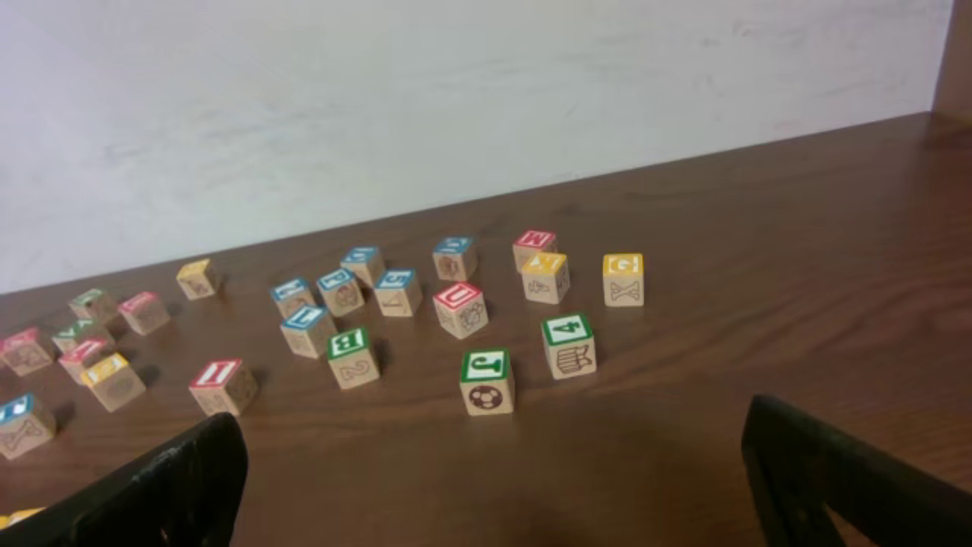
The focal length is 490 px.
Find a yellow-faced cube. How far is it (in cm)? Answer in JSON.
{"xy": [544, 271], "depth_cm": 39.8}
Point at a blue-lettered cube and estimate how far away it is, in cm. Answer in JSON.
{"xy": [309, 327], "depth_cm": 39.3}
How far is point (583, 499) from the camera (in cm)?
26.0
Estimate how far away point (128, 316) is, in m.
0.483
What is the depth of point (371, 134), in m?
0.579
